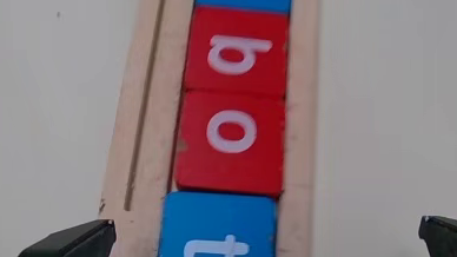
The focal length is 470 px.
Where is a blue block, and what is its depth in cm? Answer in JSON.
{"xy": [217, 256], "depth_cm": 12.9}
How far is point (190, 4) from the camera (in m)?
0.165
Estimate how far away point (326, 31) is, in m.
0.171
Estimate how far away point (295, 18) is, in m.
0.165
